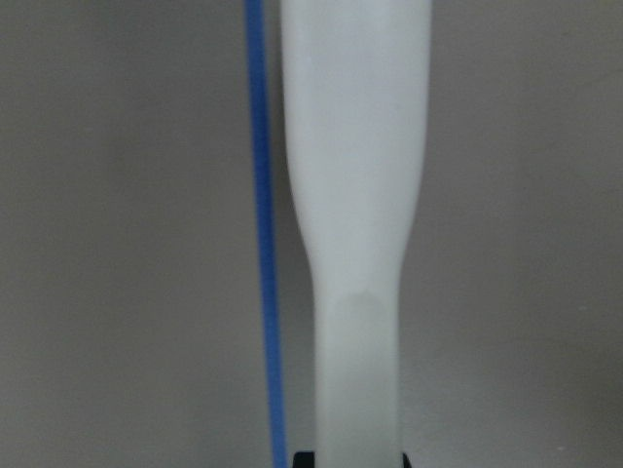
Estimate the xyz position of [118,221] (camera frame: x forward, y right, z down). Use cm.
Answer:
(27.2, -11.7, -0.6)

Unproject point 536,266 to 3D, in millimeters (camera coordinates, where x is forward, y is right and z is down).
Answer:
(279, 139, 21)

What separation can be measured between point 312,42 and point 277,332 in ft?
0.655

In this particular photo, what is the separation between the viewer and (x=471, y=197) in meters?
0.269

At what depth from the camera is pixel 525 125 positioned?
260mm

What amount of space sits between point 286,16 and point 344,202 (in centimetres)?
6.1

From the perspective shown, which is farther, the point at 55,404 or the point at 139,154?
the point at 55,404

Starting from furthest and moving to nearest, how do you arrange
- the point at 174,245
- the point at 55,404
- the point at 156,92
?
1. the point at 55,404
2. the point at 174,245
3. the point at 156,92

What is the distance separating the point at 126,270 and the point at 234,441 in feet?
0.448

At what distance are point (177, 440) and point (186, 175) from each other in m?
0.179

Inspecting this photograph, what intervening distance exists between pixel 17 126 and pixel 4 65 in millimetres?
33

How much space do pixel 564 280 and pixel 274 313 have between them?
183 millimetres

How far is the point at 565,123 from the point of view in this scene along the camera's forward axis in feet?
0.853

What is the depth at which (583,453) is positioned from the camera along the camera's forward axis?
308 mm

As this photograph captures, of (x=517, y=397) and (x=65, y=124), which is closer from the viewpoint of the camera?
(x=65, y=124)

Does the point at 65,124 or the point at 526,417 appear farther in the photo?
the point at 526,417

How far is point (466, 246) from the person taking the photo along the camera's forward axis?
27.5cm

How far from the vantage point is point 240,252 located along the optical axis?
277 millimetres

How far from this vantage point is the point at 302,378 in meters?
0.296

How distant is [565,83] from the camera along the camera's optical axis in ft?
0.837

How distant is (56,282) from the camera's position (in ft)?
0.917

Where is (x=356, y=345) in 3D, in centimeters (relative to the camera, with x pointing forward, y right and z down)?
(13.5, 1.3, 3.4)

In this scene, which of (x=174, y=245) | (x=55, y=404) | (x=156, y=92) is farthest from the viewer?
(x=55, y=404)
